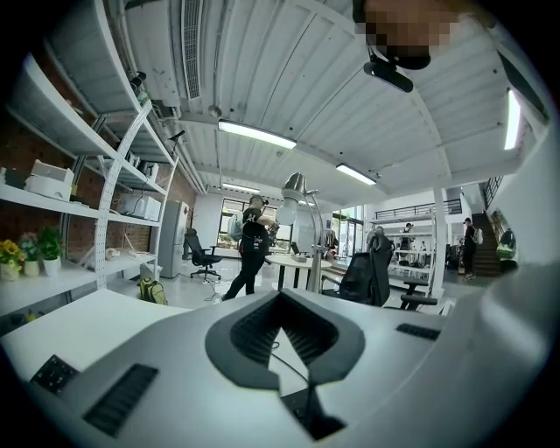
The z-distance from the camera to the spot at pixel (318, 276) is 0.36 m.
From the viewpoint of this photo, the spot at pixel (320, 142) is 2.24 m away.
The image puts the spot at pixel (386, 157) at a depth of 2.20 m.
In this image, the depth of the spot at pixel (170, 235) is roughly 2.02 m.
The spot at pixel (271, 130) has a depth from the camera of 2.09 m.
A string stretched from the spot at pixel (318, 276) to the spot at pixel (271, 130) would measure 2.53 m.
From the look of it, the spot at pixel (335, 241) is 4.64 m from the camera.
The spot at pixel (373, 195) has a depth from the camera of 4.06 m.
